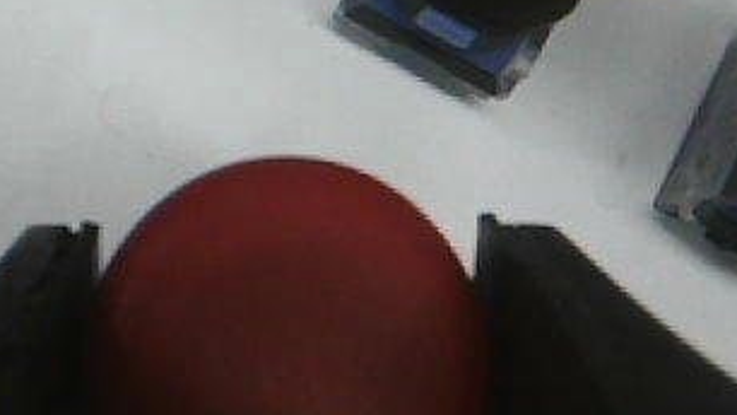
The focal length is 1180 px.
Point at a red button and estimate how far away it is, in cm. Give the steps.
Pixel: (290, 326)
Endpoints: (92, 373), (485, 373)
Apparent span = 485 - 92 = 393 px
Physical span ≈ 3.6 cm
Distance from the camera = focal length · physical span / apparent span = 1180 · 3.6 / 393 = 10.8 cm
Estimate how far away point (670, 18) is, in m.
0.20
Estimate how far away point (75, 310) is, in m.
0.11
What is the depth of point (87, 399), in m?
0.11
